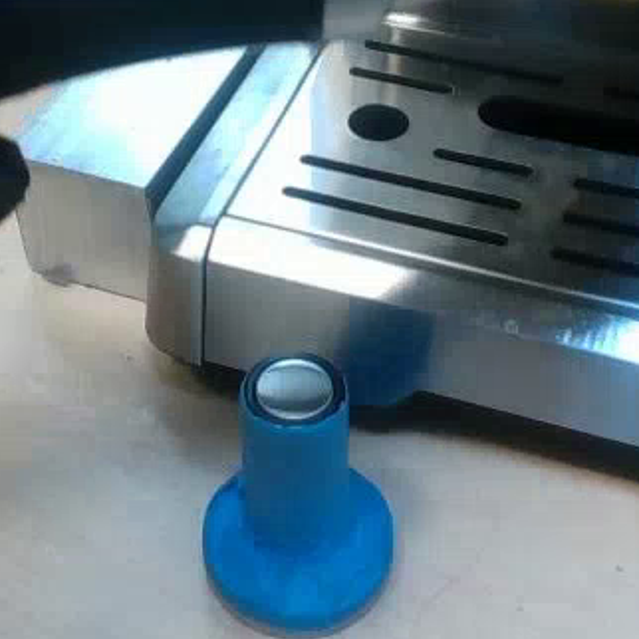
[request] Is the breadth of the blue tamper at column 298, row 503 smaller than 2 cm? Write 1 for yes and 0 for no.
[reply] 0
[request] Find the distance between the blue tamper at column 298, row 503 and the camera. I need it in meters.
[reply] 0.292 m
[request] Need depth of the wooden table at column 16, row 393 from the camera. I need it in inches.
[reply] 14.7 in
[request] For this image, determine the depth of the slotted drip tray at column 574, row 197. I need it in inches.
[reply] 13.6 in
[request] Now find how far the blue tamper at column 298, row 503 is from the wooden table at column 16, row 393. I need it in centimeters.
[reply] 12.0 cm
